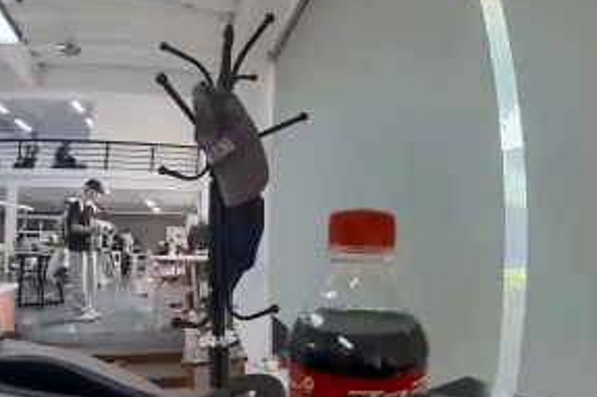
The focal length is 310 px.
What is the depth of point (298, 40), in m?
1.680
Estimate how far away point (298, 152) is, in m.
1.603
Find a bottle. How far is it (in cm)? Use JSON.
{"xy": [358, 350], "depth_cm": 11.2}
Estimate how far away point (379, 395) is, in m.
0.108
